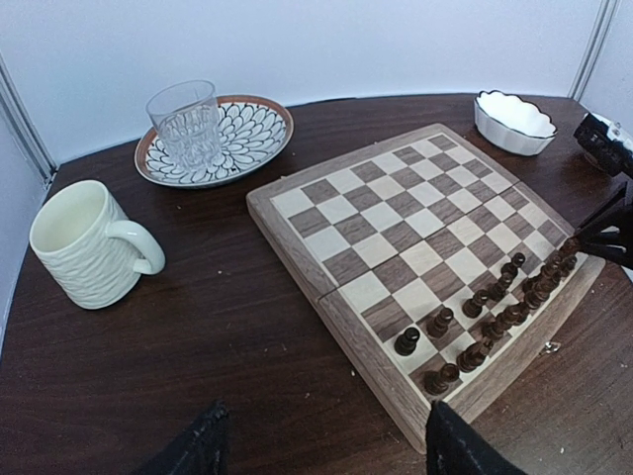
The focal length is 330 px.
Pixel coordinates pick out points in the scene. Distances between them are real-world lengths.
[request] How far are the spot at pixel (207, 160) and the spot at pixel (390, 203) from each other?
[reply] ~22.3 centimeters.
[request] How far are the spot at pixel (445, 145) and the spot at pixel (416, 321) from each other?
[reply] ~24.9 centimeters.
[request] How far are the spot at pixel (122, 362) and the spot at pixel (400, 399) from each other?
[reply] ~23.1 centimeters.
[request] closer to camera: the spot at pixel (287, 191) or the spot at pixel (445, 145)?
[reply] The spot at pixel (287, 191).
[request] What is the distance between the camera and the spot at pixel (207, 160)?
[reply] ~37.8 centimeters.
[request] In terms of depth, which comes first from the camera: the spot at pixel (400, 399) or the spot at pixel (416, 321)?
[reply] The spot at pixel (400, 399).
[request] Which is further off, the spot at pixel (122, 362) or the spot at pixel (390, 203)?
[reply] The spot at pixel (390, 203).
